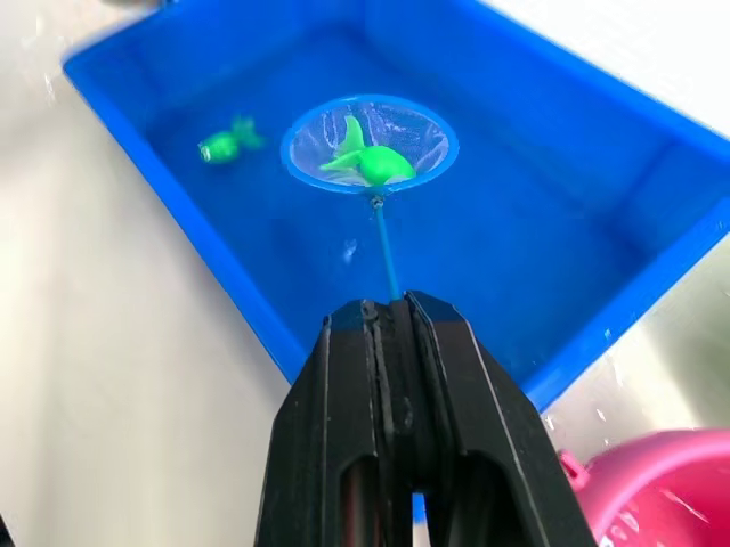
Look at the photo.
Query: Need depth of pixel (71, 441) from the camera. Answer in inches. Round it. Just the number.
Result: 9
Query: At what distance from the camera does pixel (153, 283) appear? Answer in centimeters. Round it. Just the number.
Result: 27
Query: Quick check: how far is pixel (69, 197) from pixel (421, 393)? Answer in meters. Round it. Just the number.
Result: 0.33
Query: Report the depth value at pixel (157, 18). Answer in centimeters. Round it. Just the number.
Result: 26
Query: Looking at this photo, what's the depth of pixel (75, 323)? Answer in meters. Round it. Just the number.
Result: 0.26
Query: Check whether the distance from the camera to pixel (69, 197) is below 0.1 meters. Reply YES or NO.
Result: NO
